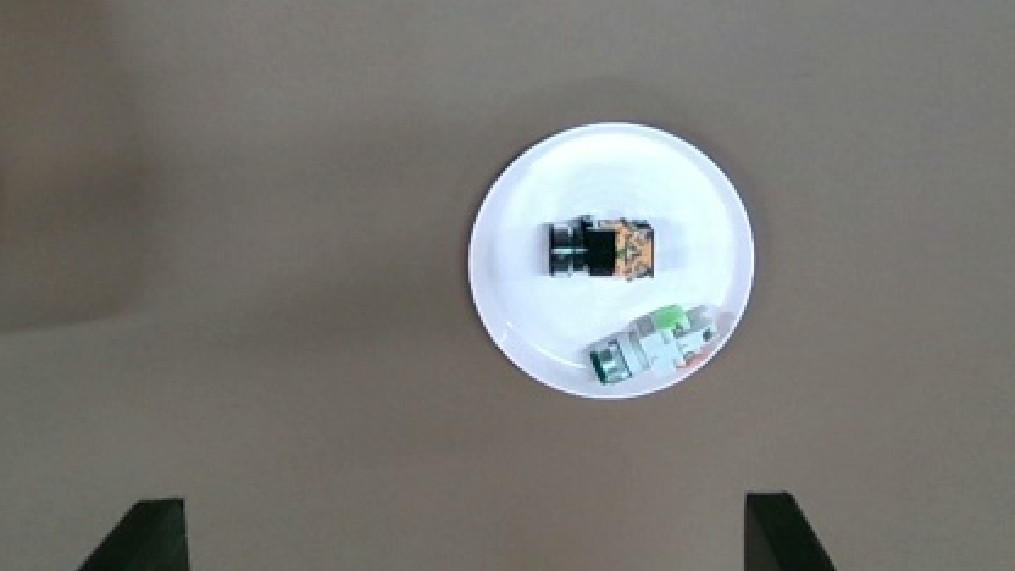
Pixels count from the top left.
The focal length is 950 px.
The span of the plate from edge to edge is 0.185 metres.
In camera coordinates, the plate has a depth of 0.609 metres.
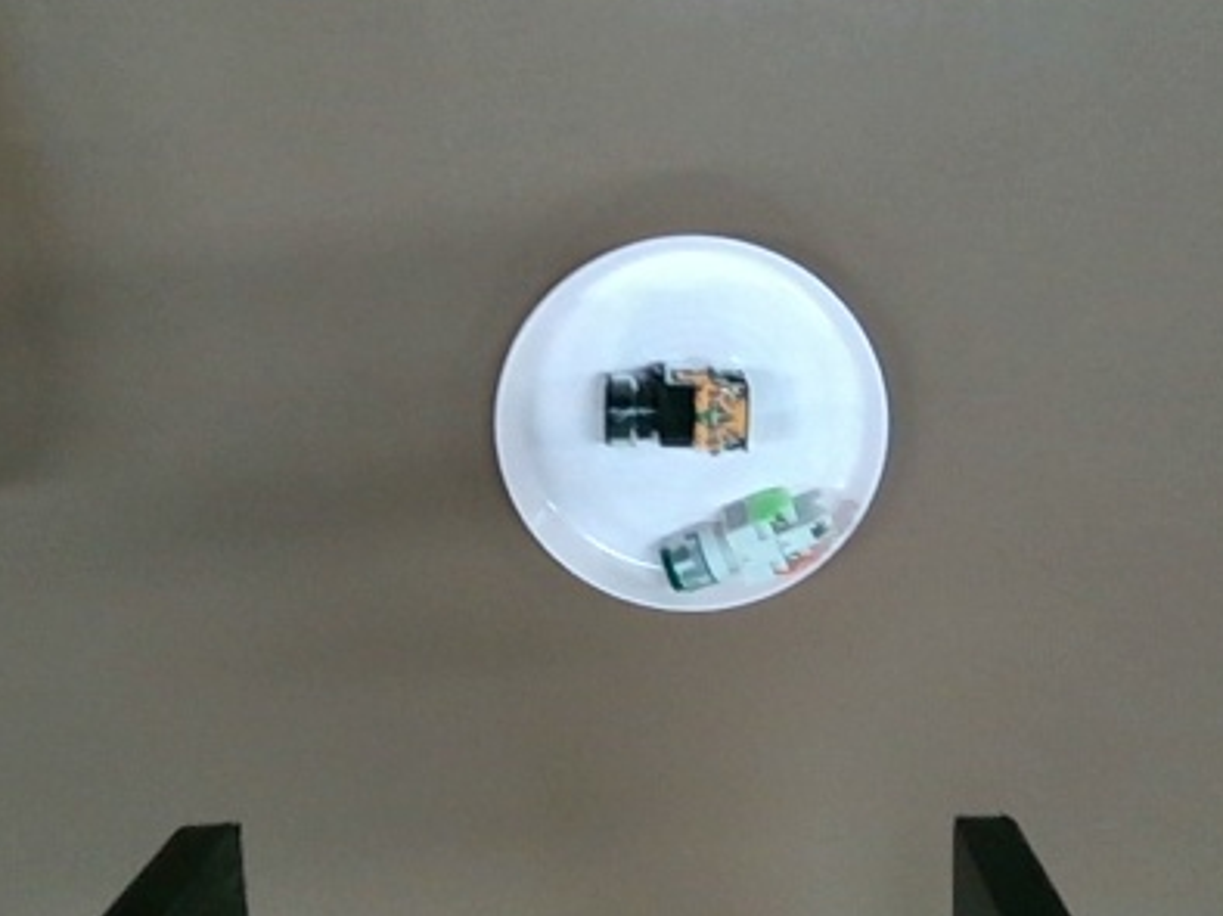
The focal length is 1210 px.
In camera coordinates, the plate at (681, 299) has a depth of 0.557 metres.
